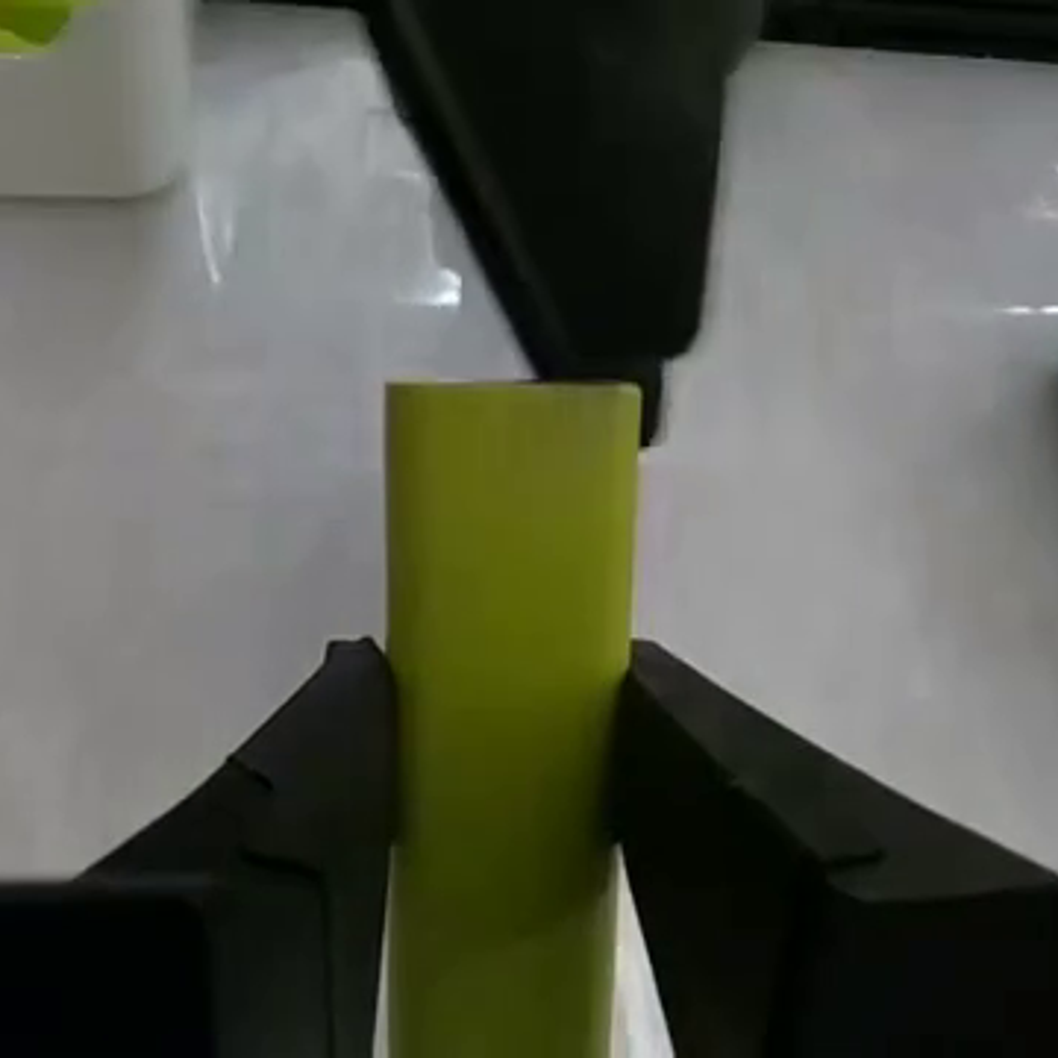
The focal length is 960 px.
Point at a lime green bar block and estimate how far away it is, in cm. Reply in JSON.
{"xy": [512, 456], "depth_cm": 8.7}
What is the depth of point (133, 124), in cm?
31.7
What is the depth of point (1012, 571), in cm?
28.6
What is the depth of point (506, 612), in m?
0.09
